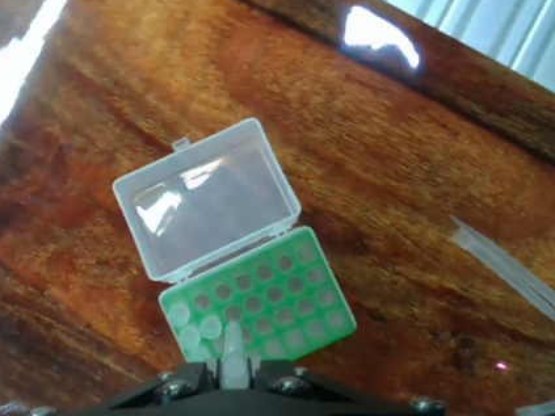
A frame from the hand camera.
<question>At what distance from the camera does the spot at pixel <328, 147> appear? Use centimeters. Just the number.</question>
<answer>57.4</answer>
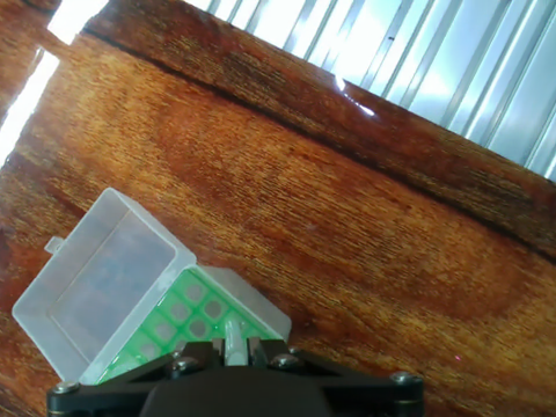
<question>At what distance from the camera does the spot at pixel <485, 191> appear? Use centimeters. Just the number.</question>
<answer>49.0</answer>
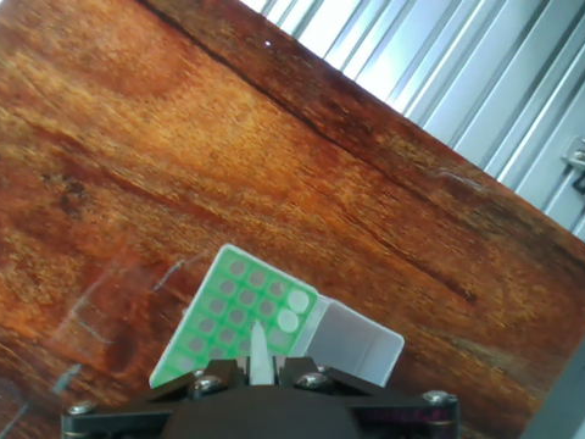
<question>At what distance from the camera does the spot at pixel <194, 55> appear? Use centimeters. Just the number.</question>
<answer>55.7</answer>
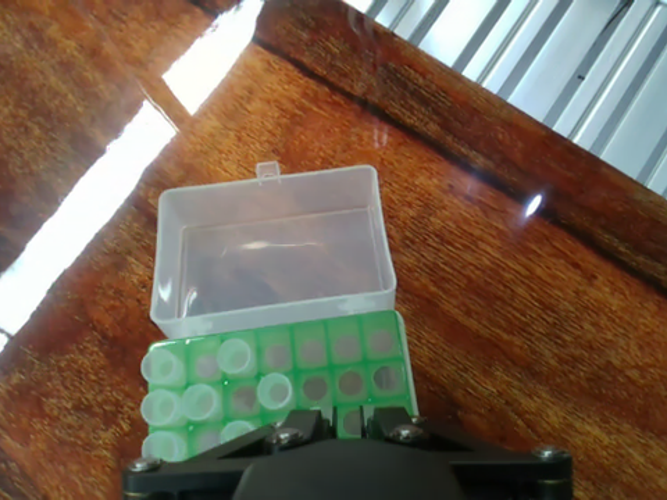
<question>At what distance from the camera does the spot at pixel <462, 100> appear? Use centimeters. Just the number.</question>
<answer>46.7</answer>
